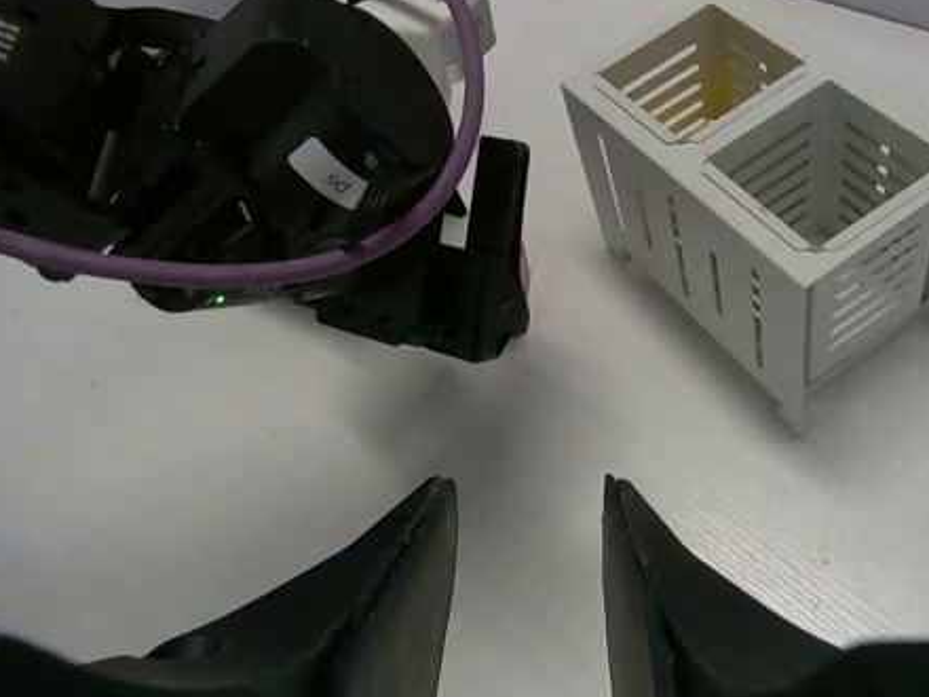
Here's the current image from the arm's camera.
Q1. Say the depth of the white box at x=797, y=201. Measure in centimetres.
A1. 44 cm

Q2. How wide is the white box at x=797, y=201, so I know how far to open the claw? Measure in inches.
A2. 6 in

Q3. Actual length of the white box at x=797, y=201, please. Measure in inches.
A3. 8 in

